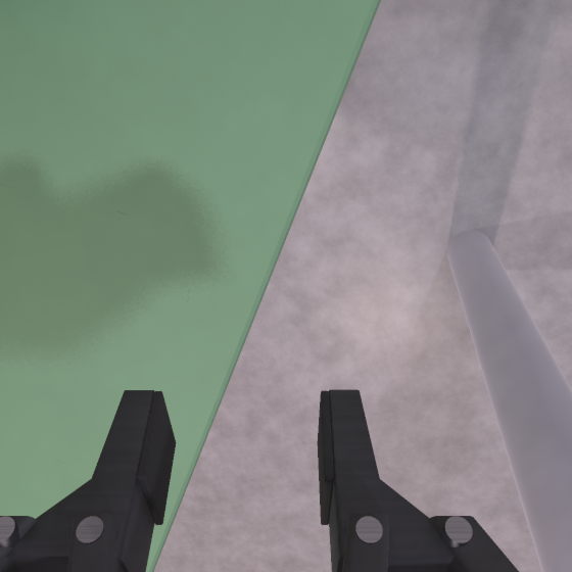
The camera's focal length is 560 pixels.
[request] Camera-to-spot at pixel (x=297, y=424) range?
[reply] 1.40m
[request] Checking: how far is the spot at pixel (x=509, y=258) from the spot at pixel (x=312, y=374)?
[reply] 0.52m
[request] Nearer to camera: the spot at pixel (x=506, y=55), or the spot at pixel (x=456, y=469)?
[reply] the spot at pixel (x=506, y=55)
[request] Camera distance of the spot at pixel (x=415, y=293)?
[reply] 1.22m
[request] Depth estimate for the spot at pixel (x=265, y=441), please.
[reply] 1.44m
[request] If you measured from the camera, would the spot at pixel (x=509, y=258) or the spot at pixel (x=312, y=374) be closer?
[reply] the spot at pixel (x=509, y=258)
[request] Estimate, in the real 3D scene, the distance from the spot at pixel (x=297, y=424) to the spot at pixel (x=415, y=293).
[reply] 0.46m
